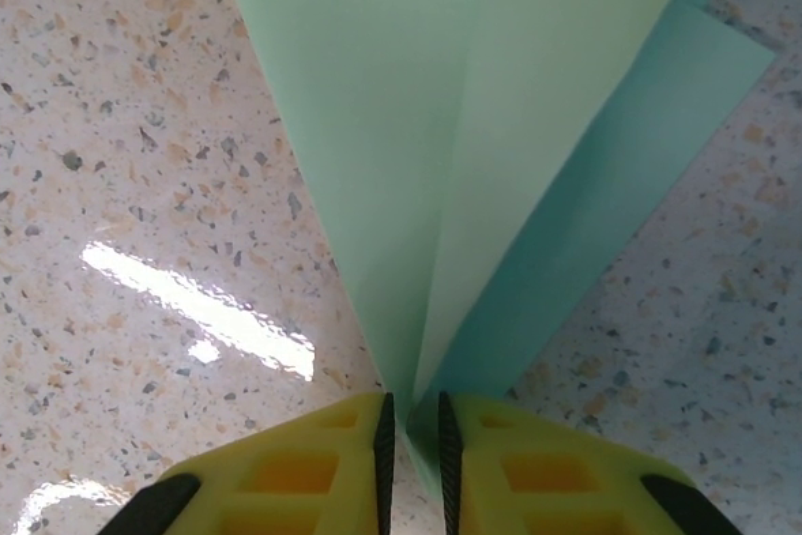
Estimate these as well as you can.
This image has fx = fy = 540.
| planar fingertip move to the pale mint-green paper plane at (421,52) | right 0.0 inches / up 2.3 inches |
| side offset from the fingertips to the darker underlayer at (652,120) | right 1.4 inches |
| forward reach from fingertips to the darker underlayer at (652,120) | 0.5 inches |
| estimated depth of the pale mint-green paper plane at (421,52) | 3.3 inches |
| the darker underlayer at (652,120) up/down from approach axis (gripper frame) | up 2.0 inches |
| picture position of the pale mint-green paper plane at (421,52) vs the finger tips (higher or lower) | higher |
